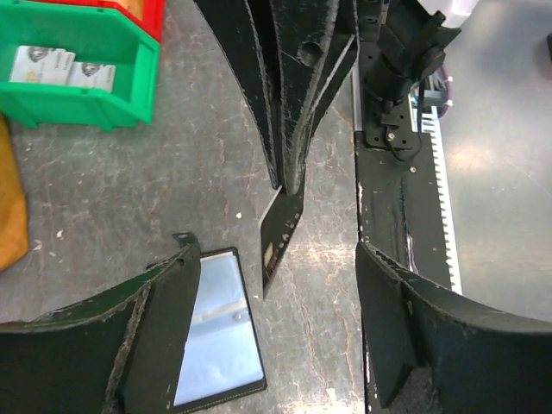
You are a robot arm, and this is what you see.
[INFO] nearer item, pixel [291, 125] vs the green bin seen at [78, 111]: pixel [291, 125]
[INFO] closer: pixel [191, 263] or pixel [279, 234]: pixel [191, 263]
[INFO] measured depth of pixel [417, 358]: 3 in
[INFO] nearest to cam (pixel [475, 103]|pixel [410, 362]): pixel [410, 362]
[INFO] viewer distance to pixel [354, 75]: 20 in
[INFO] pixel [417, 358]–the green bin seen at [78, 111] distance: 17 in
